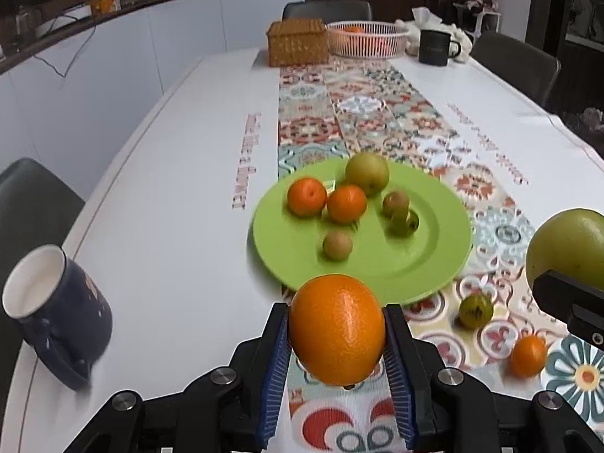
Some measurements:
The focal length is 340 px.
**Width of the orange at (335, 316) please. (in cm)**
3.1

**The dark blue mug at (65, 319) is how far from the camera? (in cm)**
19.5

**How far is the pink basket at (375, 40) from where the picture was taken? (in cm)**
82.5

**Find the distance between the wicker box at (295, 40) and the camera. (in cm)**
76.9

